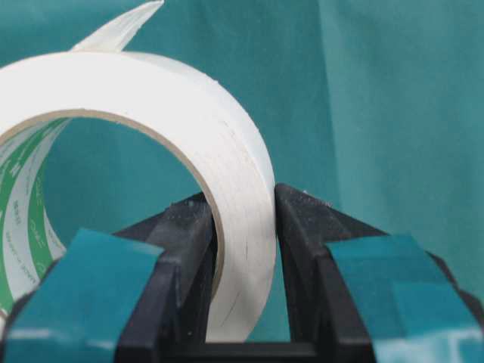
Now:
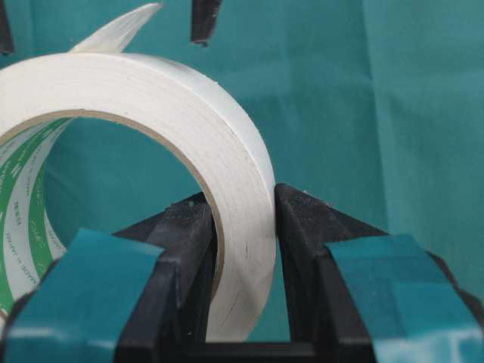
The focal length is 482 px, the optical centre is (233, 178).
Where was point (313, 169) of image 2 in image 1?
[249, 87]
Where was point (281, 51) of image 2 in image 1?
out of view
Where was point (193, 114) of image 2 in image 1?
moved
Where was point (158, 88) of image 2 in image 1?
moved
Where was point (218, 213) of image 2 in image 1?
moved
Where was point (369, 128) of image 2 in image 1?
[313, 37]
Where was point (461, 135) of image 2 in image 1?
[419, 44]
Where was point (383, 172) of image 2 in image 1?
[330, 89]
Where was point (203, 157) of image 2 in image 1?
moved
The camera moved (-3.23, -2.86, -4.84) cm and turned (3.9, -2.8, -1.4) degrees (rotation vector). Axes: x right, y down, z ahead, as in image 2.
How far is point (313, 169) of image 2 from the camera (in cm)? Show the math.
Same point in image 1: (249, 87)
Lens distortion: small
With the camera's turn undone = (249, 87) rotated by (-3.9, 2.8, 1.4) degrees = (274, 121)
Parallax in y = 121 - 169 = -48 px
Pixels from centre = 121 - 178 = -57 px
Depth = (focal length × move down - pixels from centre × move ahead) / parallax = (482 × (-2.86) - (-57) × (-4.84)) / (-48) = (-1378.52 - 275.88) / (-48) = -1654.4 / (-48) = 34.5 cm
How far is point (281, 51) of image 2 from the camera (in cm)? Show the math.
Same point in image 1: out of view, so can't triangulate
Depth by eye ≈ 35.5 cm
